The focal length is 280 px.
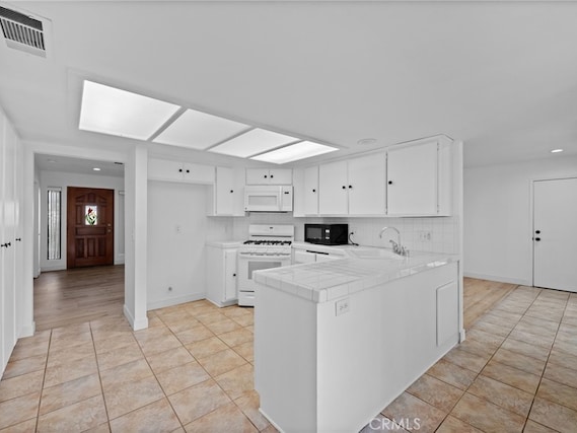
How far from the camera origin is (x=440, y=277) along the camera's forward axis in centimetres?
258

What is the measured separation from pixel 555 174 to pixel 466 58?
478 cm

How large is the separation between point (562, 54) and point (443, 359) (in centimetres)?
245

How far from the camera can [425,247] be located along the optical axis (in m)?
3.31

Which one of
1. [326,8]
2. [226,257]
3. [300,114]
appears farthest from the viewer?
[226,257]

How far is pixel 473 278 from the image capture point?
5.64m

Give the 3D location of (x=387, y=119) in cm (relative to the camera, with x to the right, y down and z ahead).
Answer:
(87, -85, 244)

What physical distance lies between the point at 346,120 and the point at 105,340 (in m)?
3.31

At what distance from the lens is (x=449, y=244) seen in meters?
3.07

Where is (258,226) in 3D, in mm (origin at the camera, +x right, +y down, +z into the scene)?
(-505, 168, 4689)

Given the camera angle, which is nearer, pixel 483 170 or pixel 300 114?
pixel 300 114

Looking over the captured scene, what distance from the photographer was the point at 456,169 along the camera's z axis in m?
2.96

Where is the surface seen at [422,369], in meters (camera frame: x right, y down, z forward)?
(1.11, 1.27, 2.32)

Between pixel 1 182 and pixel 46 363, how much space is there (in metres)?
1.63

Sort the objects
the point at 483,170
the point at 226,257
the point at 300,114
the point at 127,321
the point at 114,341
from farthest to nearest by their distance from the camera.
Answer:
the point at 483,170
the point at 226,257
the point at 127,321
the point at 114,341
the point at 300,114

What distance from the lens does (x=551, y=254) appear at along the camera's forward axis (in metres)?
4.77

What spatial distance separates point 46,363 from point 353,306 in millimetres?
2807

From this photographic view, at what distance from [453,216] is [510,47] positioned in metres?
1.96

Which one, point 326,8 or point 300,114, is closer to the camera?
point 326,8

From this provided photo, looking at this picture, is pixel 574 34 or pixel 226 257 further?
pixel 226 257

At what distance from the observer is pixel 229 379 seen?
2.27m

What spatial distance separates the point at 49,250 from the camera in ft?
21.7

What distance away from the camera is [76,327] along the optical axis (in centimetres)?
335
